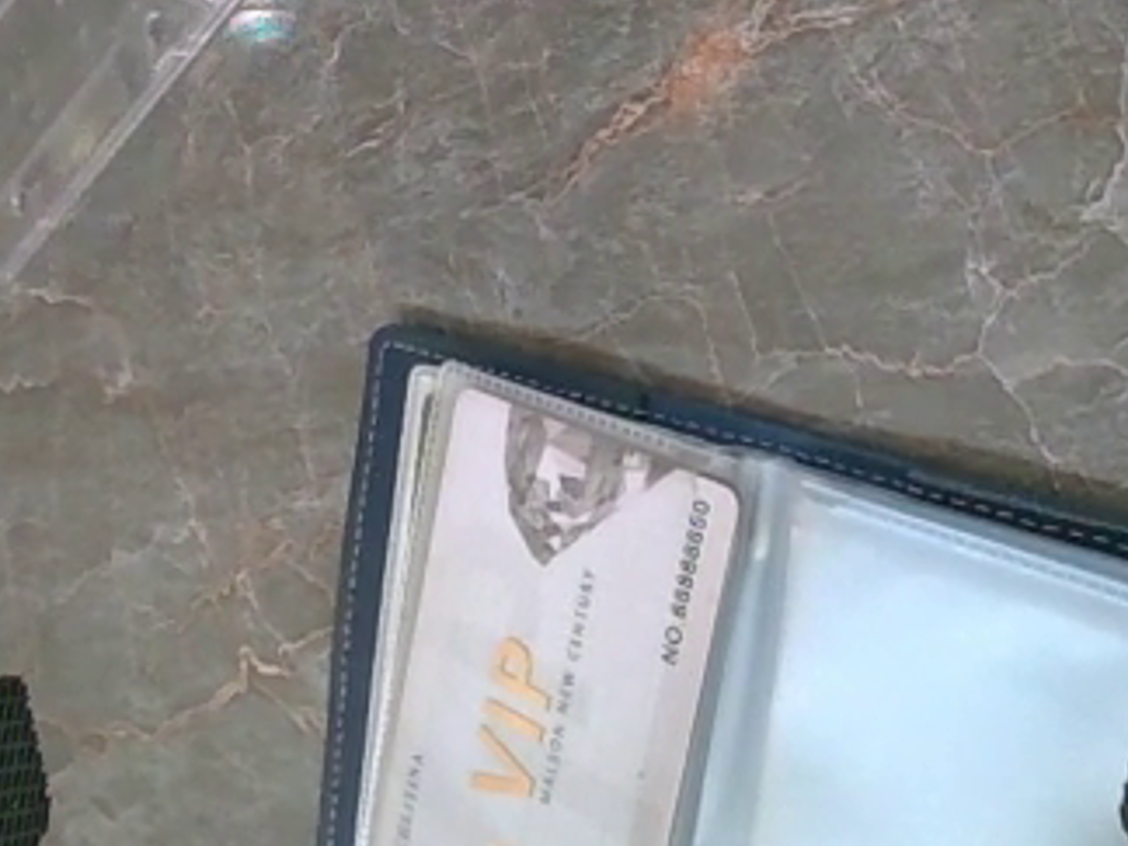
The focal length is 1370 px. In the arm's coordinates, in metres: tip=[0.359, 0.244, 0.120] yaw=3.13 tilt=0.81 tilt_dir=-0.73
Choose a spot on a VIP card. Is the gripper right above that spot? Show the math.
VIP card: at (548, 729)
Where the gripper would land: (1053, 540)
Offset right in the picture ≈ -0.079 m
Offset up in the picture ≈ -0.037 m
Picture right, in the arm's axes = (cos(yaw), sin(yaw)) = (cos(3.13), sin(3.13)) = (-1.000, 0.012)
Picture up, in the arm's axes = (-sin(yaw), cos(yaw)) = (-0.012, -1.000)
Move = offset right × picture right + offset up × picture up = -0.079 × (-1.000, 0.012) + (-0.037) × (-0.012, -1.000) = (0.079, 0.036) m
Goal = tip + move = (0.359, 0.244) + (0.079, 0.036) = (0.438, 0.280) m
Distance to move = √(0.079² + 0.036²) = 0.087 m
Lined up (within 0.02 m)? 0.087 ≥ 0.02, so no
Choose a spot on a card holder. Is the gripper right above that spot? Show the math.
Card holder: at (983, 729)
Where the gripper would land: (1053, 540)
Offset right in the picture ≈ -0.009 m
Offset up in the picture ≈ -0.024 m
Picture right, in the arm's axes = (cos(yaw), sin(yaw)) = (cos(3.13), sin(3.13)) = (-1.000, 0.012)
Picture up, in the arm's axes = (-sin(yaw), cos(yaw)) = (-0.012, -1.000)
Move = offset right × picture right + offset up × picture up = -0.009 × (-1.000, 0.012) + (-0.024) × (-0.012, -1.000) = (0.009, 0.024) m
Goal = tip + move = (0.359, 0.244) + (0.009, 0.024) = (0.368, 0.268) m
Distance to move = √(0.009² + 0.024²) = 0.026 m
Lined up (within 0.02 m)? 0.026 ≥ 0.02, so no
